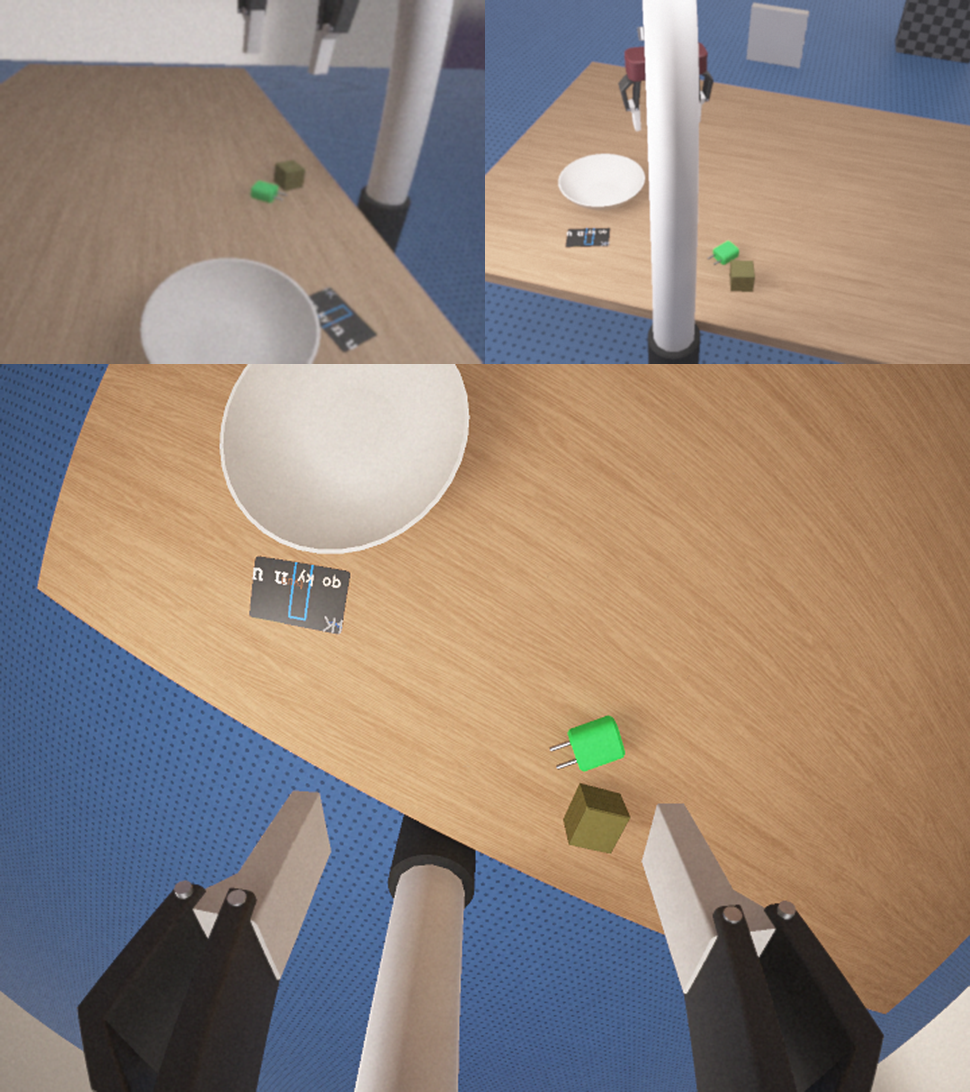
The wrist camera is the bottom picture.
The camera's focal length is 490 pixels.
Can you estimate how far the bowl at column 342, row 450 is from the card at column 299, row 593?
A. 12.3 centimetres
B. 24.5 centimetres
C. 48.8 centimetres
A. 12.3 centimetres
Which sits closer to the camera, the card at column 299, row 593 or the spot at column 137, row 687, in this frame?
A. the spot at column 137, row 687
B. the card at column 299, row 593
B. the card at column 299, row 593
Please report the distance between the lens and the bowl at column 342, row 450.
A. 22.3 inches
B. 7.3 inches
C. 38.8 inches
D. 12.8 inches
D. 12.8 inches
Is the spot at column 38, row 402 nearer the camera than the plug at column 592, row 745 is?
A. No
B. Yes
A. No
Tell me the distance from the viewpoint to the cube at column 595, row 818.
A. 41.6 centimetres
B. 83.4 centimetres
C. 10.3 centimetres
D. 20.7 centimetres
A. 41.6 centimetres
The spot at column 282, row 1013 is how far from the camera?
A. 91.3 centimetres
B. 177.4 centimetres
B. 177.4 centimetres
